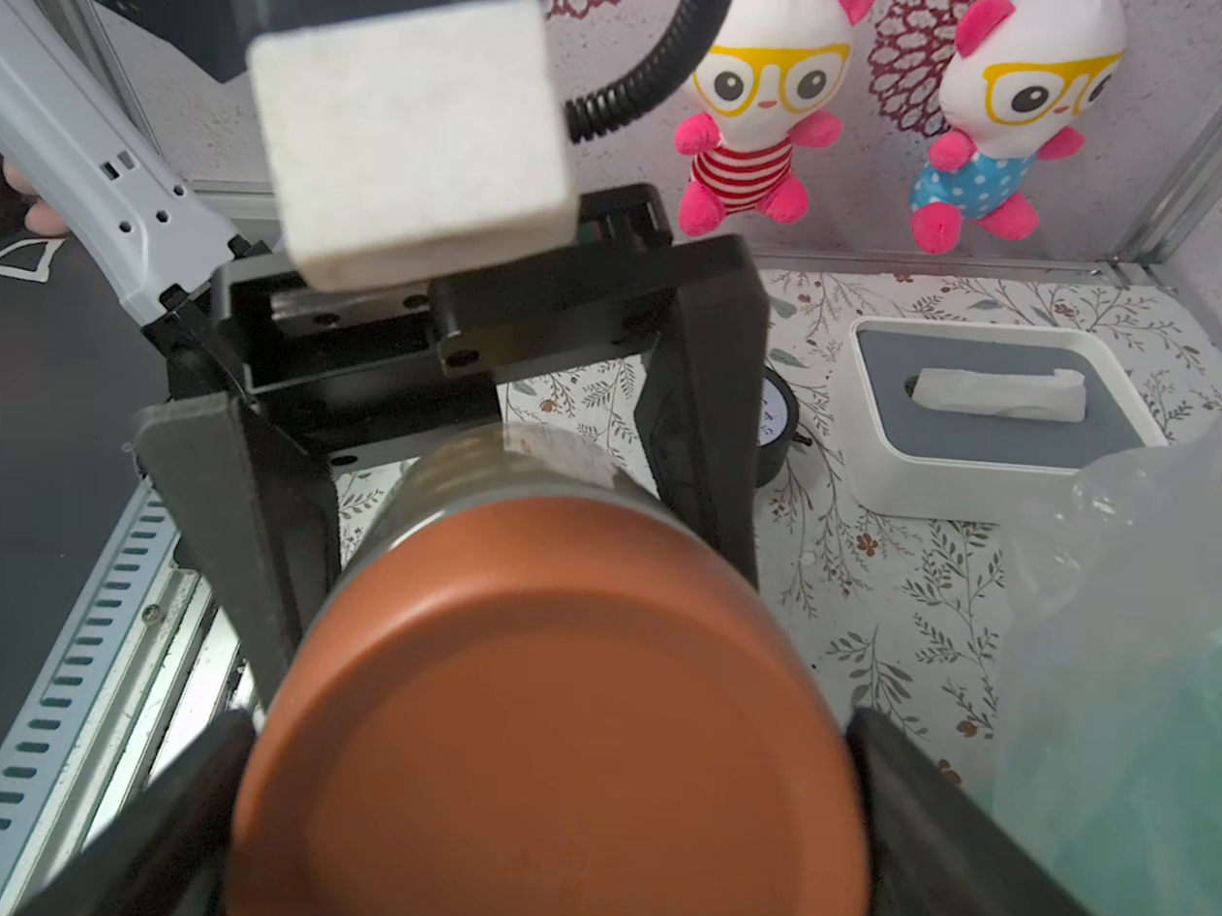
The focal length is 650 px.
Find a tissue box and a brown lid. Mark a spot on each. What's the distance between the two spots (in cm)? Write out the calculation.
Tissue box: at (942, 465), depth ≈ 40.8 cm
Brown lid: at (549, 779), depth ≈ 7.6 cm
Difference in the image plane ≈ 24.6 cm
Depth difference = 40.8 - 7.6 = 33.2 cm
Straight-line distance = √(difference in the image plane² + depth difference²) = √(24.6² + 33.2²) = 41.3 cm
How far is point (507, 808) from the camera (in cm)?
7.6
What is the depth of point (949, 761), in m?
0.353
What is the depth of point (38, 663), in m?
0.391
